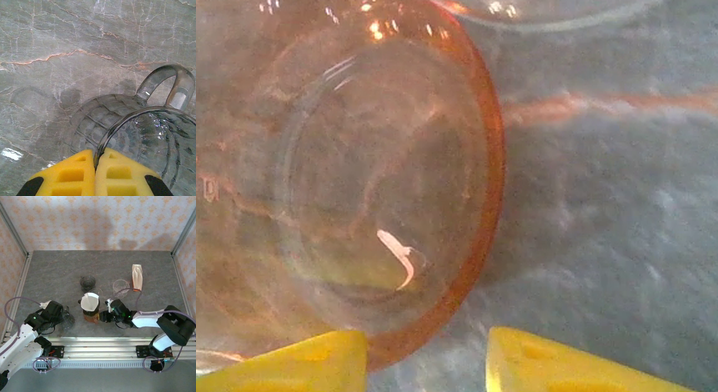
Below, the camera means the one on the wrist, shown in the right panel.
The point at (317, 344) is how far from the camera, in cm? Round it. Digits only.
8
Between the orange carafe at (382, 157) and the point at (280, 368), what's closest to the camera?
point at (280, 368)
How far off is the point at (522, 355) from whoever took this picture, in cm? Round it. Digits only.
8
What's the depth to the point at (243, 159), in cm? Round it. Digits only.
16
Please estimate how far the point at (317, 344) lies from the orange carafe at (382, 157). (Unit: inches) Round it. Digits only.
2
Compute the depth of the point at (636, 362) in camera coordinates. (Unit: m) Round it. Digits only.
0.10
